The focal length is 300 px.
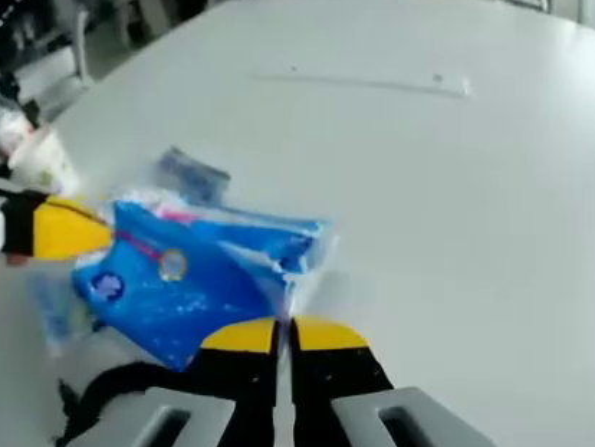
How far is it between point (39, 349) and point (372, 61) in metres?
0.51

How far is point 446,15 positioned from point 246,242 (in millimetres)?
635

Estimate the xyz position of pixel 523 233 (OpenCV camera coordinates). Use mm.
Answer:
(172, 15, 185)

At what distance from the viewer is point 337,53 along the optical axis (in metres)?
0.40

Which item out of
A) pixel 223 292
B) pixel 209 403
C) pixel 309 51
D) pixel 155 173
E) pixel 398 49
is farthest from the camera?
pixel 309 51

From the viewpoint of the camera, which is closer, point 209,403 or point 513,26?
point 209,403

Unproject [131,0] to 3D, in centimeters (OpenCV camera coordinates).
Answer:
(-224.3, -296.5, 284.1)

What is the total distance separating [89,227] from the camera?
0.14 m

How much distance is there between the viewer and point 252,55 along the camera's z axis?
443 mm

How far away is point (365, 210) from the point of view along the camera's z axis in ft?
0.74

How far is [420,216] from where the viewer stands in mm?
214

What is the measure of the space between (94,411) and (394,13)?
740 millimetres

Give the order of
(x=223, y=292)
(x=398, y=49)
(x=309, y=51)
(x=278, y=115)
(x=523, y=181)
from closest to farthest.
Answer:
1. (x=223, y=292)
2. (x=523, y=181)
3. (x=278, y=115)
4. (x=398, y=49)
5. (x=309, y=51)

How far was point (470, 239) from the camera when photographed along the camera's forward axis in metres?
0.19

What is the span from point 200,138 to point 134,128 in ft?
0.43

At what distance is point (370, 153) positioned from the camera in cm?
26.2

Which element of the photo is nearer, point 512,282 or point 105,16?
point 512,282

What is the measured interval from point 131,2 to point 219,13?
3.76 metres

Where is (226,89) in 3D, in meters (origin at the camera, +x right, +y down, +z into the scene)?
(-0.097, -0.182, 0.380)

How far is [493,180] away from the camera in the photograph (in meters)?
0.22

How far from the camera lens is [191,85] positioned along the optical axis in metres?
0.41

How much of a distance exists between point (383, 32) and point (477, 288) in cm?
45.1
